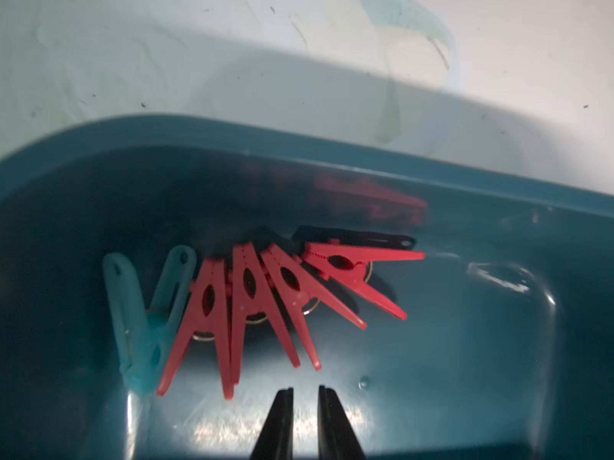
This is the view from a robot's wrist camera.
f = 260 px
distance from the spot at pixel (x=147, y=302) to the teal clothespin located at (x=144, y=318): 0.6 in
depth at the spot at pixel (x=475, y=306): 5.3 in
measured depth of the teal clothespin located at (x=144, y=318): 3.6 in
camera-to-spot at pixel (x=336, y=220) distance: 4.3 in
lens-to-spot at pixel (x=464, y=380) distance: 5.3 in
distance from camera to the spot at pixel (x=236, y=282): 4.2 in
